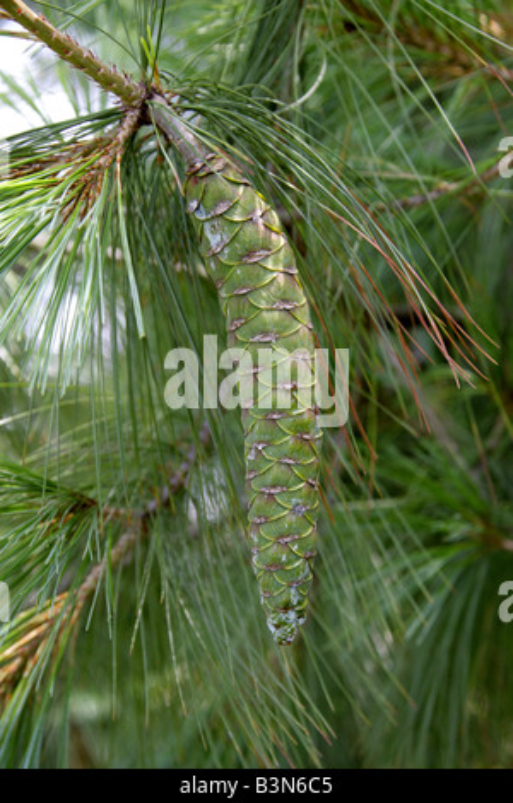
<question>What's the distance between pixel 277,356 and the green pine cone seen at 265,424?</question>
<answer>Roughly 2.2cm.</answer>
<question>Report the depth value at the green pine cone.</question>
<answer>Maybe 38.1cm.</answer>
<question>At what distance from the camera does pixel 277,356 appear?</question>
<answer>Roughly 37.7cm.</answer>
<question>How far are pixel 291,535 and pixel 135,84 from each other?</question>
<answer>They're about 15.9cm apart.</answer>
<question>please estimate depth for pixel 291,535</question>
<answer>38.4cm from the camera.</answer>
<question>distance from camera to pixel 240,310?</question>
<answer>Around 38.3cm.</answer>
<question>Tell me the distance from the viewpoint to pixel 135,84.</question>
<answer>Estimated at 40.6cm.</answer>
